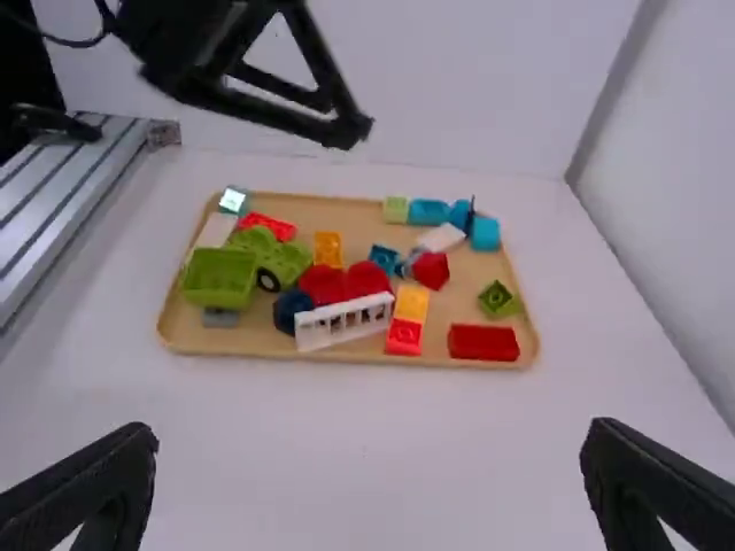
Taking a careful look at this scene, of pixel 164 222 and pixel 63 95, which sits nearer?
pixel 164 222

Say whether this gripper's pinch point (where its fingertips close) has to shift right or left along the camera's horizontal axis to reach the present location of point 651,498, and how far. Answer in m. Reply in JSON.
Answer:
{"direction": "right", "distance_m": 0.045}

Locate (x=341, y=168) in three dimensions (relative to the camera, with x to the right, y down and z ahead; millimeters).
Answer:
(-43, -177, 706)

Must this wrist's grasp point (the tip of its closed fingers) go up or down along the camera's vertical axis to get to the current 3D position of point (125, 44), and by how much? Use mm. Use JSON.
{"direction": "up", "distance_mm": 126}

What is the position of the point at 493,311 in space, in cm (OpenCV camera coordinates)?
(13.4, 3.3, 48.4)

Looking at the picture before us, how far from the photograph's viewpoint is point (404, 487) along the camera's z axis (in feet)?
1.144

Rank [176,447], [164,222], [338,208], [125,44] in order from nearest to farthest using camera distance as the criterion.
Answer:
[125,44], [176,447], [164,222], [338,208]

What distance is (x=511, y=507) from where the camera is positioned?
345 mm

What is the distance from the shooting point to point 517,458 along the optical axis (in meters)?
0.376

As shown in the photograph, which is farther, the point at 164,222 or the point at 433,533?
the point at 164,222

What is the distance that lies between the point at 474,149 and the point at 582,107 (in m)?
0.170

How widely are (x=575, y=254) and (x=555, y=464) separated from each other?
324 mm

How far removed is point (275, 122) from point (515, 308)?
37.6 centimetres

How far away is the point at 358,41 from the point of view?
24.04 inches

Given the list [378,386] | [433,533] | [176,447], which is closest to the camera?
[433,533]

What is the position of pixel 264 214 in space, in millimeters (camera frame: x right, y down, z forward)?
(-135, -87, 586)

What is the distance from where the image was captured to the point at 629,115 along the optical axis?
644mm

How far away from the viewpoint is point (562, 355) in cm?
46.8

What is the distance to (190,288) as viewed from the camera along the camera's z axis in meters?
0.434

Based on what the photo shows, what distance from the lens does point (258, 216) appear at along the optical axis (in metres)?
0.561

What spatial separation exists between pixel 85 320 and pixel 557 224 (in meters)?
0.606

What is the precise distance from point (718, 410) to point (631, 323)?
0.118 metres

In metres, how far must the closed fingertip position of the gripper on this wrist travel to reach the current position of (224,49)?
0.151

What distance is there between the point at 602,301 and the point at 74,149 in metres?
0.701

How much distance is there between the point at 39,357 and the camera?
39.5cm

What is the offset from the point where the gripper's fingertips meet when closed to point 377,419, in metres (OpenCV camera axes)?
(0.006, 0.085, 0.294)

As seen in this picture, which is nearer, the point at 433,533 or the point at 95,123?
the point at 433,533
